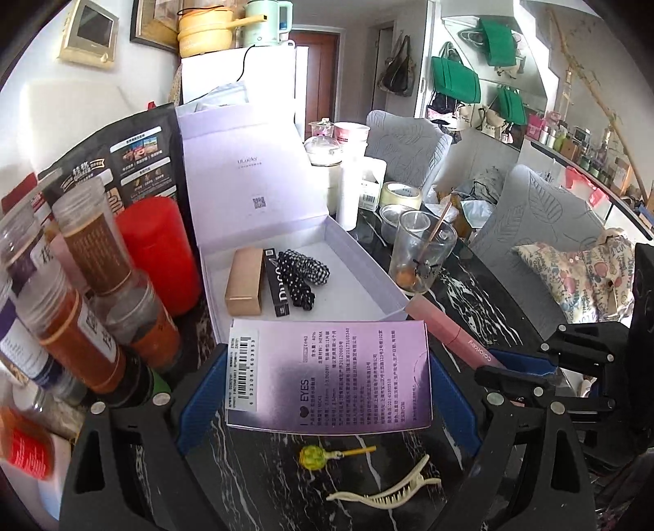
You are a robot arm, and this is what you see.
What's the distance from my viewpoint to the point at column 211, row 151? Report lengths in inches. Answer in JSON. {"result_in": 14.7}
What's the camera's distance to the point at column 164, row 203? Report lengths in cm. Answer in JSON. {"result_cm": 25.5}
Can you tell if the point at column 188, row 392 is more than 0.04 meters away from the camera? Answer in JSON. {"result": true}
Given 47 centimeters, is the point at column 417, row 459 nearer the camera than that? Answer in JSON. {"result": true}
